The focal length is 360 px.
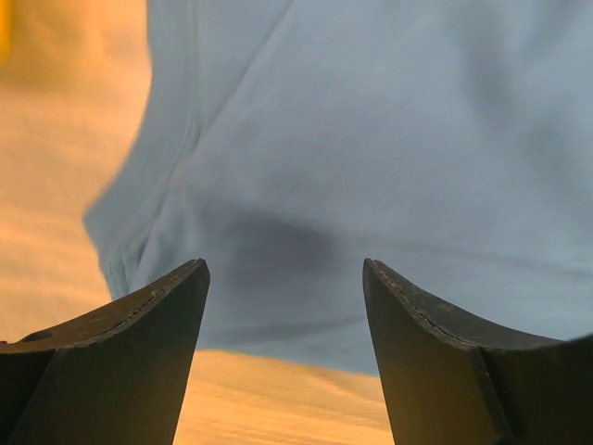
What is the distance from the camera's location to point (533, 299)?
0.177 metres

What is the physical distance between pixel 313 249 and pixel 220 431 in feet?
0.401

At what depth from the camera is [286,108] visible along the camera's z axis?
0.534 feet

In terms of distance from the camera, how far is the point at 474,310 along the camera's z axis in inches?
7.10

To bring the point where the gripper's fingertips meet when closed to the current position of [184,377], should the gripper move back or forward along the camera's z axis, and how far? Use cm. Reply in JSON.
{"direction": "back", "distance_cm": 2.6}

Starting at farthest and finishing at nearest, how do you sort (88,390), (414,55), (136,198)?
(136,198) > (414,55) > (88,390)

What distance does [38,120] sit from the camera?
0.166 meters

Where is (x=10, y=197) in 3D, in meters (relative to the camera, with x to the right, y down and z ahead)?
(-0.142, -0.015, 0.176)

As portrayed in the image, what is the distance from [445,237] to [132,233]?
0.500 feet

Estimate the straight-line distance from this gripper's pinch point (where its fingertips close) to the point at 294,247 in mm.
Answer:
30

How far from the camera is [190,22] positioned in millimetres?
155

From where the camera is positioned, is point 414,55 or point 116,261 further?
point 116,261

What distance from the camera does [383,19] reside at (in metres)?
0.150

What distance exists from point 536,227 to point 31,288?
0.255 m

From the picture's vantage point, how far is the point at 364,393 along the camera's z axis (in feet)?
0.651

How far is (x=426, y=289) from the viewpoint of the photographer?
0.589 ft

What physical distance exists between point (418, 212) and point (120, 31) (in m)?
0.156

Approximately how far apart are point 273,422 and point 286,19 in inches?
8.10

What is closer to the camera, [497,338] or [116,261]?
[497,338]

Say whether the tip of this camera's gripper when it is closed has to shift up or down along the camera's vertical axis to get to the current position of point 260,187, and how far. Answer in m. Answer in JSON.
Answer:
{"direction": "up", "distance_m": 0.035}

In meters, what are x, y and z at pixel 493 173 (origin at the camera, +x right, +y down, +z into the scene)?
(0.088, -0.024, 0.163)

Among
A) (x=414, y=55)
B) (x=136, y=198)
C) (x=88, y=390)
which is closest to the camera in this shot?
(x=88, y=390)

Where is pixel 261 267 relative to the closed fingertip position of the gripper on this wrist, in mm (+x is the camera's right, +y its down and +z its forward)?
(-13, 4, 32)

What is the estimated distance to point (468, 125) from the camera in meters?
0.160

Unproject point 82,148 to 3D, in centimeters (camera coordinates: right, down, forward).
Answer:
(-10.2, -3.7, 16.9)

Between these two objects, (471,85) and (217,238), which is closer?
(471,85)

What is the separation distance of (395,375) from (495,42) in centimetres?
13.8
